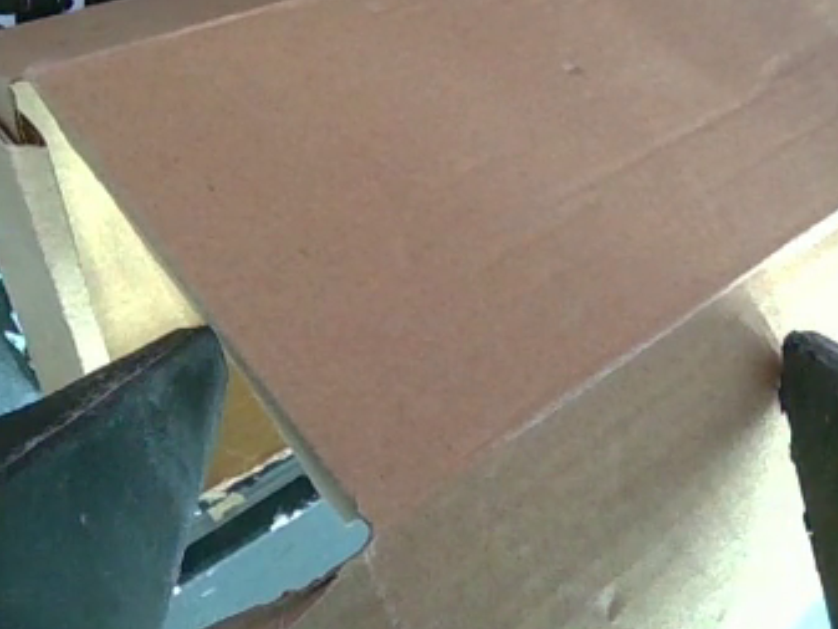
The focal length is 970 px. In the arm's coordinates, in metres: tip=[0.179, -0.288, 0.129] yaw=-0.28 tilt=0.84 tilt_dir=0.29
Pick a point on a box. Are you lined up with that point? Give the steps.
Box: pixel (498, 182)
Spot straight below the gripper: (493, 348)
Gap right in the picture: about 0.011 m
Gap up in the picture: about 0.021 m
Picture right, in the arm's axes = (cos(yaw), sin(yaw)) = (cos(-0.28), sin(-0.28)) = (0.961, -0.276)
Picture up, in the arm's axes = (-sin(yaw), cos(yaw)) = (0.276, 0.961)
Move = gap right * picture right + gap up * picture up = 0.011 * (0.961, -0.276) + 0.021 * (0.276, 0.961) = (0.016, 0.017) m
New position = tip + move = (0.179, -0.288) + (0.016, 0.017) = (0.195, -0.271) m
Length of the move = sqrt(0.016^2 + 0.017^2) = 0.023 m
Lined up (within 0.02 m)? 0.023 >= 0.02, so no
